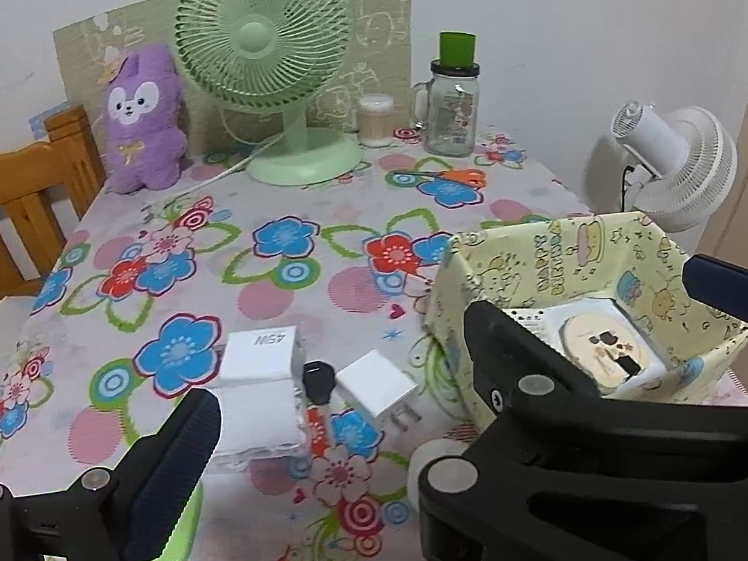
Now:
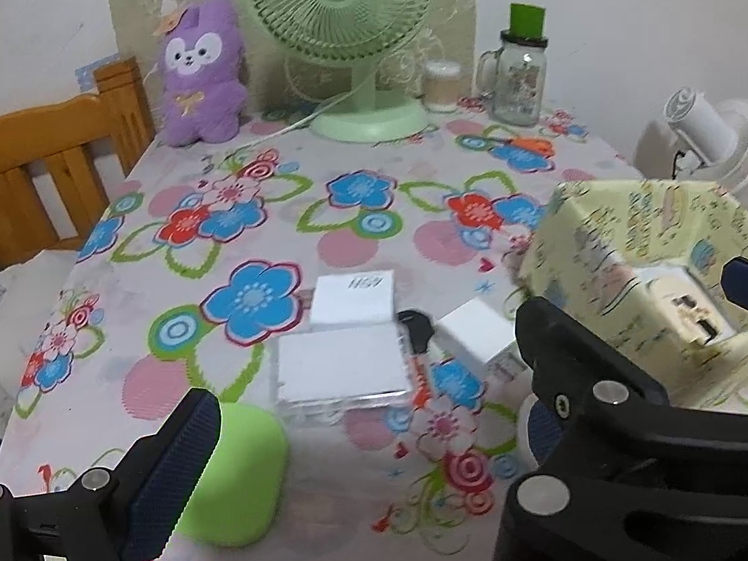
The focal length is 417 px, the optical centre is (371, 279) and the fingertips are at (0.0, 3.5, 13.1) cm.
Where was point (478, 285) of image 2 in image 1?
[386, 333]
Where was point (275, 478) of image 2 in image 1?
[192, 517]
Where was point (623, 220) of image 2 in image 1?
[529, 263]
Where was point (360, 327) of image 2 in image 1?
[262, 383]
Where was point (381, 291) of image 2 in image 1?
[283, 347]
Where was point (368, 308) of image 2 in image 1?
[270, 365]
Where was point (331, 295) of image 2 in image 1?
[238, 351]
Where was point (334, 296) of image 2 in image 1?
[241, 353]
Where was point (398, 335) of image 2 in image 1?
[295, 390]
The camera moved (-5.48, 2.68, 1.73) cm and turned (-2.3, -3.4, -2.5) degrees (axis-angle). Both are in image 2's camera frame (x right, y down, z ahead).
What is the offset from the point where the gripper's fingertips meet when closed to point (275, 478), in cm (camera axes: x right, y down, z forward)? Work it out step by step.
In image 1: (192, 517)
Lens distortion: too large to triangulate
Depth ≈ 20.9 cm
Right of the camera ≈ -5.3 cm
Down from the camera ≈ 11.1 cm
From the fingertips = (right, down, depth) - fingertips = (-5.3, 11.1, 20.9) - (0.0, 3.5, 13.1) = (-5.3, 7.6, 7.8) cm
Is that point where the fingertips would close? no
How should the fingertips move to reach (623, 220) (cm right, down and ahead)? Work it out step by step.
In image 1: (529, 263)
Lens distortion: too large to triangulate
Depth ≈ 28.1 cm
Right of the camera ≈ 19.6 cm
Down from the camera ≈ -4.6 cm
From the fingertips = (right, down, depth) - fingertips = (19.6, -4.6, 28.1) - (0.0, 3.5, 13.1) = (19.6, -8.1, 15.0) cm
Is that point where the fingertips would close? no
